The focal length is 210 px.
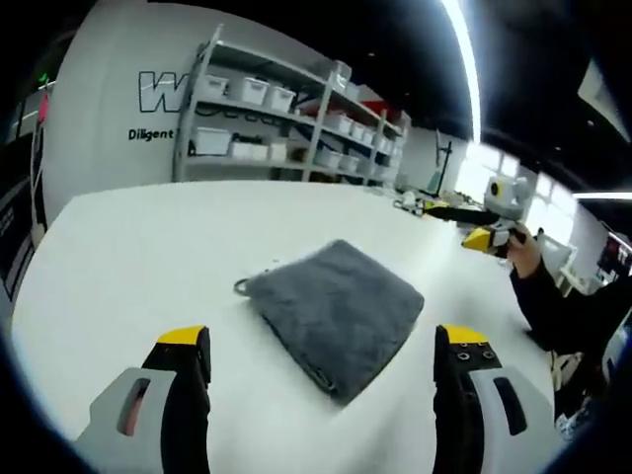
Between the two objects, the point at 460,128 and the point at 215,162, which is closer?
the point at 215,162

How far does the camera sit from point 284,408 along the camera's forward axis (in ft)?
0.441

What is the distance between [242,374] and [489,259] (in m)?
1.020

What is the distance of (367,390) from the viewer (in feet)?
0.543

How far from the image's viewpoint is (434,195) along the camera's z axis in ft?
6.268

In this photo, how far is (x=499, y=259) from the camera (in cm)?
72.4

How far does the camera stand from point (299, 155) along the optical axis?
287.7cm

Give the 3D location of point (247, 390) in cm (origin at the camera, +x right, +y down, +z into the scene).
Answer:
(-6.4, 13.5, 14.1)

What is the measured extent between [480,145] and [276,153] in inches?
203.87

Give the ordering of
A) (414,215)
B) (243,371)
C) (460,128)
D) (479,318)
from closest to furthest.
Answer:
(243,371)
(479,318)
(414,215)
(460,128)

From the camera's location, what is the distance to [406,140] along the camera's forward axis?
475.9cm

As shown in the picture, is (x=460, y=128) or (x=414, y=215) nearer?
(x=414, y=215)

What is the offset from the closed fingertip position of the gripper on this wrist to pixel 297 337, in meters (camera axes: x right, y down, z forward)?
(-0.019, 0.048, 0.066)

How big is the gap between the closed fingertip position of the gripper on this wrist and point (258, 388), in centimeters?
10.2

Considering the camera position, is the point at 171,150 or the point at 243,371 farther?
the point at 171,150

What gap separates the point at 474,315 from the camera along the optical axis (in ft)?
1.039

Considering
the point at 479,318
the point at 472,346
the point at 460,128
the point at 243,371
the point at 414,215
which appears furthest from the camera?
the point at 460,128

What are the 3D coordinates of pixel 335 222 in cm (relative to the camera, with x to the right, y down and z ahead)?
(4.6, -4.2, 61.7)

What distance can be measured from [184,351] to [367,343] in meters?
0.169

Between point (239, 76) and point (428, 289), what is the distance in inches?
105.60

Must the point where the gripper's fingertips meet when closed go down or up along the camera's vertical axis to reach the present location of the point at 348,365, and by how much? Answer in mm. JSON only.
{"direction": "down", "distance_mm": 65}

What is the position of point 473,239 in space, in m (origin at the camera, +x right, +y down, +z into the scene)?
(0.217, 0.003, 0.238)

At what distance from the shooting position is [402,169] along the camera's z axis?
5161 mm

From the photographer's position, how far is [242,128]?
2.203 metres

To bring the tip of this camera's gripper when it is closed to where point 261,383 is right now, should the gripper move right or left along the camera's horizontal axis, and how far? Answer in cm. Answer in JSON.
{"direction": "left", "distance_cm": 5.1}

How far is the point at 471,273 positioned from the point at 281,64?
230.7 centimetres

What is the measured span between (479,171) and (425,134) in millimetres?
1764
